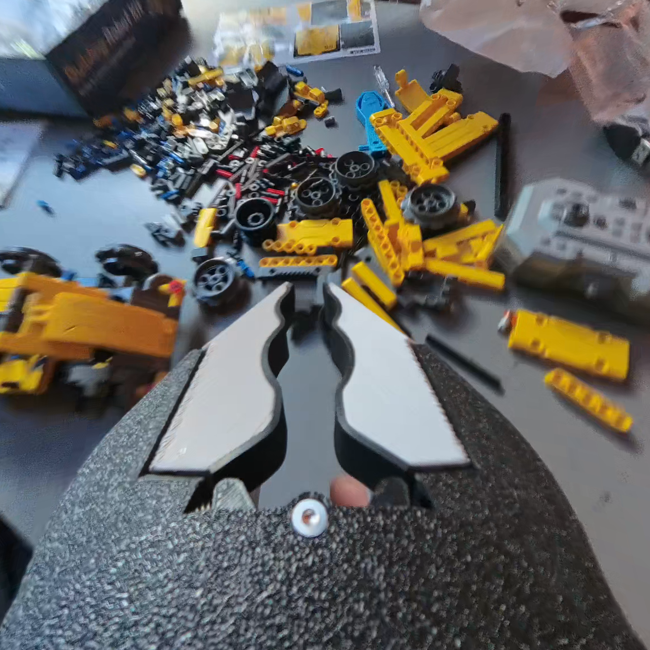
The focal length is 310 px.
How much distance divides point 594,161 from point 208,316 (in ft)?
1.016

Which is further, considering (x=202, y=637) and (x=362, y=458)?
(x=362, y=458)

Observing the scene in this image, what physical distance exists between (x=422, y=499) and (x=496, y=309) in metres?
0.172

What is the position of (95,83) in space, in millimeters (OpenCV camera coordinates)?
(-236, -249, 305)

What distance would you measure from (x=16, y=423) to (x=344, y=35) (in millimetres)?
467

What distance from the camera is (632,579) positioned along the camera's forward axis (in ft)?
0.489

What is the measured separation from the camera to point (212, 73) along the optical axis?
32.3cm

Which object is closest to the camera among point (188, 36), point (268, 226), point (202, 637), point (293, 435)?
point (202, 637)

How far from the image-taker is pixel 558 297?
0.663 feet

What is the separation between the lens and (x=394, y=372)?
88 millimetres

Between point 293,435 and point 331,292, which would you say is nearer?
point 331,292

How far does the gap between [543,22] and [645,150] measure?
12.8cm

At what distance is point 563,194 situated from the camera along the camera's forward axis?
0.190 meters

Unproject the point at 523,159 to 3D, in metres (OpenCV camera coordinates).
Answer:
(0.155, -0.130, 0.248)

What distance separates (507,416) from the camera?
17.8cm

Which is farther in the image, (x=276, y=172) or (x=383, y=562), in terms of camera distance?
(x=276, y=172)

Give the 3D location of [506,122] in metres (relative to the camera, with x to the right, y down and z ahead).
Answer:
(0.146, -0.163, 0.253)

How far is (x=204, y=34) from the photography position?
1.205 feet

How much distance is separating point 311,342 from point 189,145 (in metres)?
0.230

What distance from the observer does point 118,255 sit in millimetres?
198

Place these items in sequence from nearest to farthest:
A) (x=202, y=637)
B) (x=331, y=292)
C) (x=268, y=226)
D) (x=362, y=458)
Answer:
(x=202, y=637)
(x=362, y=458)
(x=331, y=292)
(x=268, y=226)

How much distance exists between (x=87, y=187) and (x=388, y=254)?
28.7cm

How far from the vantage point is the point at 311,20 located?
357 millimetres
